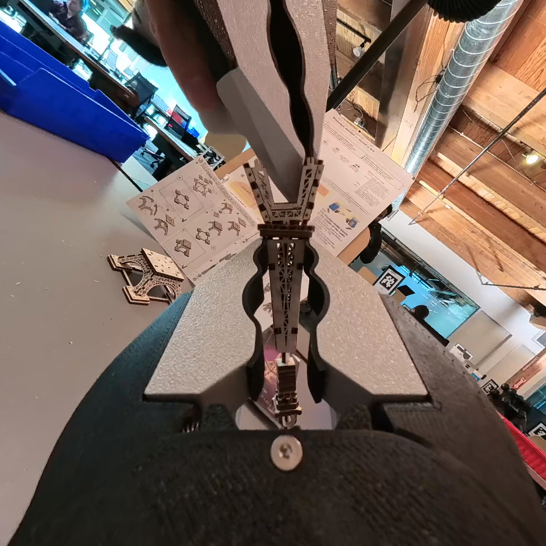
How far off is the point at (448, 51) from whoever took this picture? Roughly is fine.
The camera sees the point at (448, 51) at a depth of 229 cm.
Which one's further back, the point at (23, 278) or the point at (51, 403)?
Of the point at (23, 278) and the point at (51, 403), the one farther from the camera is the point at (23, 278).
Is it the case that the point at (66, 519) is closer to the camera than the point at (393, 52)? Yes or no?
Yes
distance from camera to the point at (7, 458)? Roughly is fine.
Relative to the camera, the point at (7, 458) sits at a depth of 16 cm.
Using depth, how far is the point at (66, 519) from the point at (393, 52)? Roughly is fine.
The vector from the point at (66, 519) to the point at (393, 52) has a length of 374 cm.
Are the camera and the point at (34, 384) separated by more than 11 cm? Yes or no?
Yes
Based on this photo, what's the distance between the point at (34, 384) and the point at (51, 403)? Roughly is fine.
From the point at (34, 384) to the point at (51, 403) it is 2 cm.
